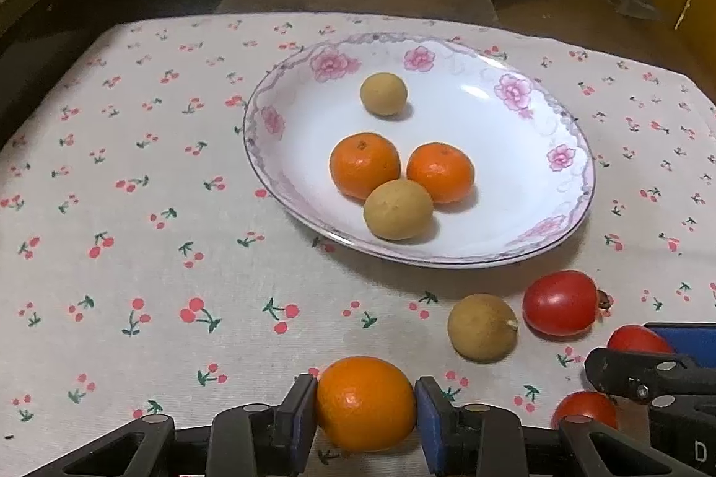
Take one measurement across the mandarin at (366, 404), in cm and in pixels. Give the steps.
Real size ~ 3.1 cm
Opposite edges: (366, 356), (366, 452)
Size in the image = 452 - 356 = 96 px
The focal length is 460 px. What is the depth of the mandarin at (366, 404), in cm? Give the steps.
Distance from the camera = focal length * real size / size in the image = 460 * 3.1 / 96 = 14.9 cm
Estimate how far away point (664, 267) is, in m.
0.24
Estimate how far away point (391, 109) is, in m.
0.26
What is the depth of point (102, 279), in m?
0.20
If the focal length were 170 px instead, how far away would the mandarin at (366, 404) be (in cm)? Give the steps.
Distance from the camera = focal length * real size / size in the image = 170 * 3.1 / 96 = 5.5 cm
